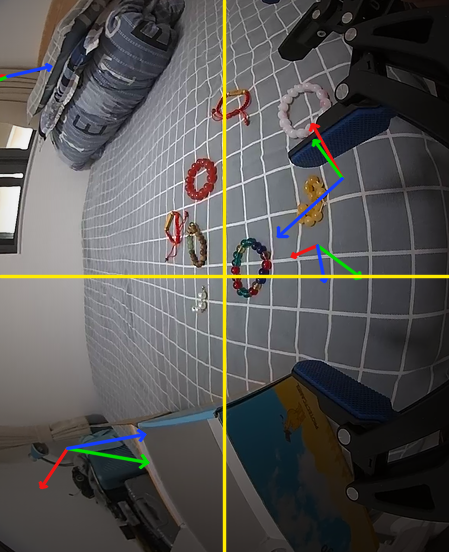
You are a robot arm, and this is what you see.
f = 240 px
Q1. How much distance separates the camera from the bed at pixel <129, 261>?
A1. About 68.6 cm

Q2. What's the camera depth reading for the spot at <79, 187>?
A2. About 106.4 cm

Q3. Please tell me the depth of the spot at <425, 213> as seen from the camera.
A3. About 12.6 cm

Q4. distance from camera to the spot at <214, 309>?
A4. About 33.1 cm

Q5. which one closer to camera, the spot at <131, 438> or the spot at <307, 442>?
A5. The spot at <307, 442>

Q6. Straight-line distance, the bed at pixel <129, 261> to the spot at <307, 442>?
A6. About 66.1 cm

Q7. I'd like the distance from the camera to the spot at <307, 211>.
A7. About 21.2 cm

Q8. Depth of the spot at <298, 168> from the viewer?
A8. About 21.7 cm

